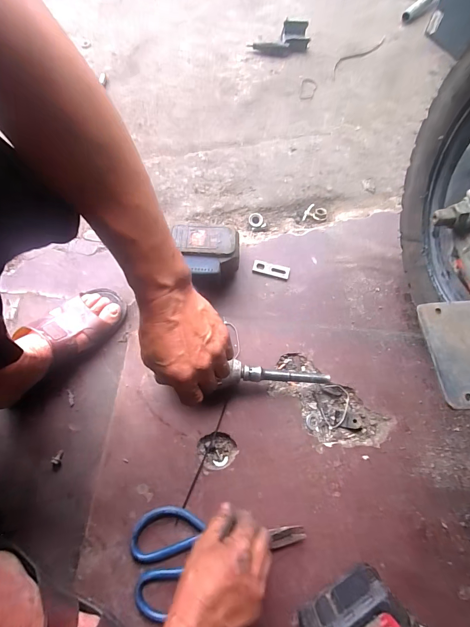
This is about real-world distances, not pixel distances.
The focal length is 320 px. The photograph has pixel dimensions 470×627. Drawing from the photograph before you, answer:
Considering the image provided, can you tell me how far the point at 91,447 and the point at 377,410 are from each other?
42.6cm

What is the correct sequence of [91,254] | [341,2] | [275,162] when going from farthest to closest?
[341,2], [275,162], [91,254]

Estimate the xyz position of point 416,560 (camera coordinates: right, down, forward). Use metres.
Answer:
(0.237, 0.324, 0.417)

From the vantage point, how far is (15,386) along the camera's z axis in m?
0.43

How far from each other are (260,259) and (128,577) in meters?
0.49

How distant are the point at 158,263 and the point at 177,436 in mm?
297

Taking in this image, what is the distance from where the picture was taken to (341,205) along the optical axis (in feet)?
1.99

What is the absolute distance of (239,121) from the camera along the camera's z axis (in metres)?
0.75

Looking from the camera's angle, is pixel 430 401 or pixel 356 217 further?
pixel 356 217

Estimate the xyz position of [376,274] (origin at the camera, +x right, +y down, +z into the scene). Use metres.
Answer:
(0.239, -0.067, 0.537)

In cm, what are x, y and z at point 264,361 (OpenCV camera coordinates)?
(4.7, 7.6, 50.2)

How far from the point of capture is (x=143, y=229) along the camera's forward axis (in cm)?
25.2

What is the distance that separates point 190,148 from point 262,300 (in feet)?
1.43

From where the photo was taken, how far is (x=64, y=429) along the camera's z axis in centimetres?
47.2

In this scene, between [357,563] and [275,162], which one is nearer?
[357,563]

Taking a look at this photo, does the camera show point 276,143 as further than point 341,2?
No

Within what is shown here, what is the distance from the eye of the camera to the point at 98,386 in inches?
19.38

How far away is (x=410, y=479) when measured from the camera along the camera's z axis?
17.49 inches

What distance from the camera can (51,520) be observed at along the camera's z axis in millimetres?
438

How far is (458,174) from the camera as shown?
0.38m

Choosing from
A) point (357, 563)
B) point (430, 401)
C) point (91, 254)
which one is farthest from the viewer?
point (91, 254)

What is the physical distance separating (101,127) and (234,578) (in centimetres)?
40.8

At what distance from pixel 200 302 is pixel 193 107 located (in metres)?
0.68
